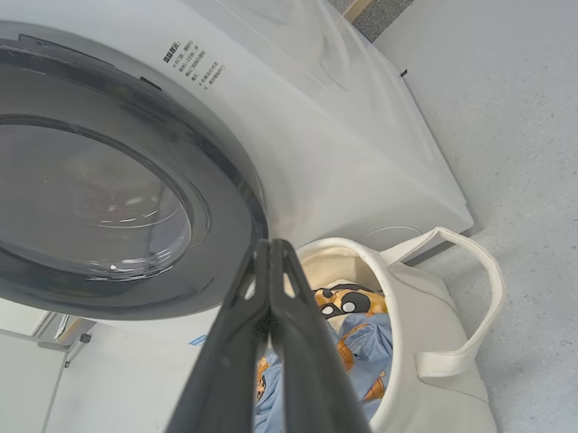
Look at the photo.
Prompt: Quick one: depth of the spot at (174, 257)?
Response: 52.5 centimetres, roughly.

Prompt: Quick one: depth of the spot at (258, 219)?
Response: 38.4 centimetres, roughly.

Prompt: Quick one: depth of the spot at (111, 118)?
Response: 29.8 centimetres, roughly.

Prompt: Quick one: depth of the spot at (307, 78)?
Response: 36.0 centimetres, roughly.

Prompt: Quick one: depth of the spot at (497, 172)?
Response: 57.6 centimetres, roughly.

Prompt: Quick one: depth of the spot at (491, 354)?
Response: 47.1 centimetres, roughly.

